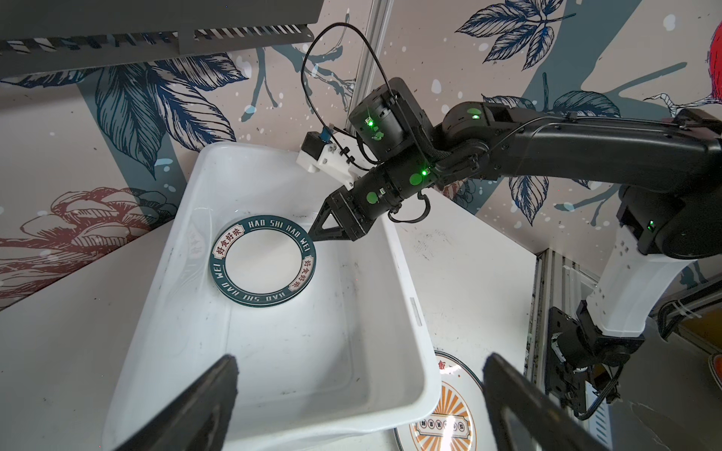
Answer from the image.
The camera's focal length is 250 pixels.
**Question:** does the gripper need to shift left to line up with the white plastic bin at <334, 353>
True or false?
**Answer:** True

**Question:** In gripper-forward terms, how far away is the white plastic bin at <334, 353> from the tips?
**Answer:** 0.222 metres

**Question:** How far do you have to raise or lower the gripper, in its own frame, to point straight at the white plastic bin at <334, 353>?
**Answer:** Down by 0.283 metres

